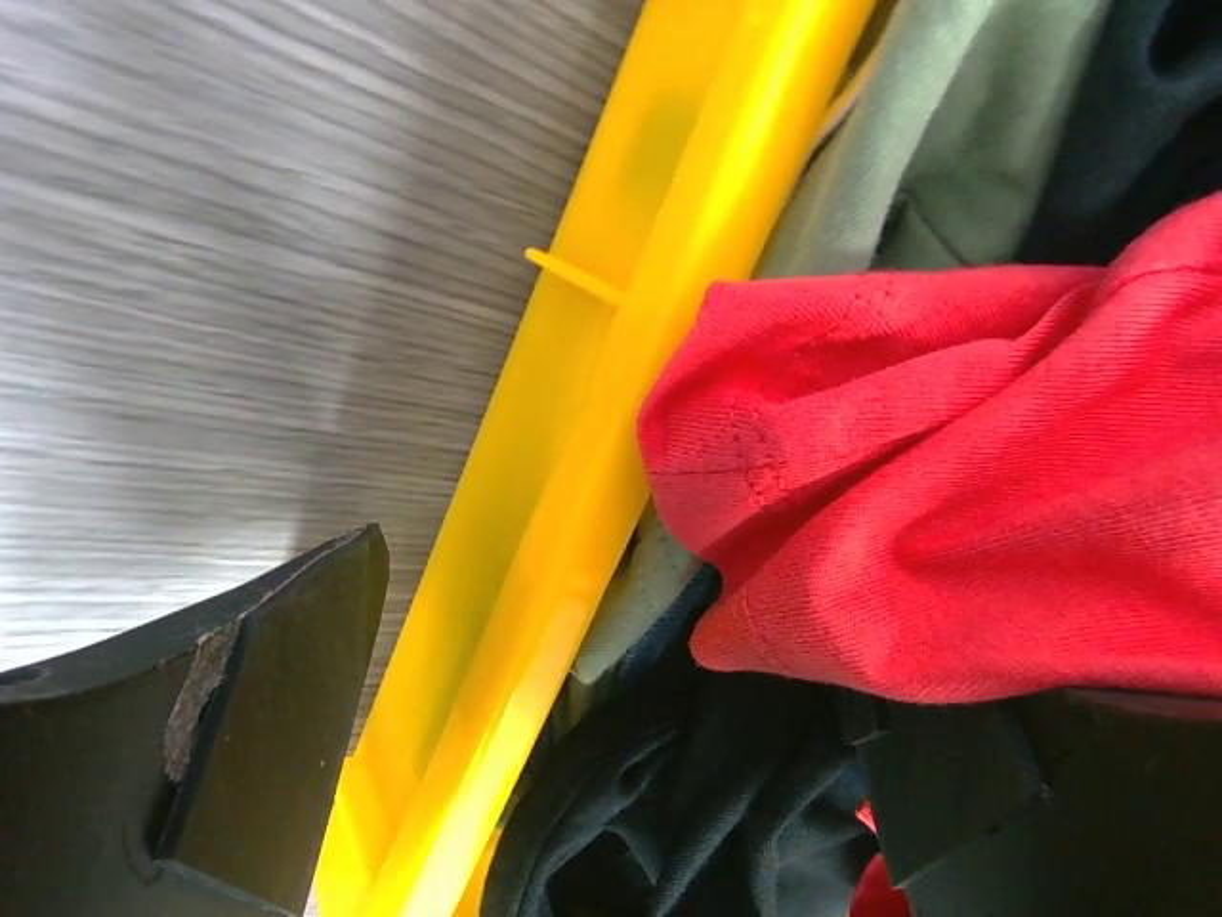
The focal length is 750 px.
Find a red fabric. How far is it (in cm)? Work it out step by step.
Pixel: (944, 478)
Edges: (929, 273), (939, 699)
Apparent span = sqrt((939 - 929)**2 + (699 - 273)**2) = 426 px
Actual span ~ 5.2 cm
Depth = focal length * actual span / apparent span = 750 * 5.2 / 426 = 9.2 cm
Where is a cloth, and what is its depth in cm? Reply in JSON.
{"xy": [1169, 132], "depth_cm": 10.8}
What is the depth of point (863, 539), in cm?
8.6
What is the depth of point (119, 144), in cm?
11.1
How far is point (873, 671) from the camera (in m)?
0.084
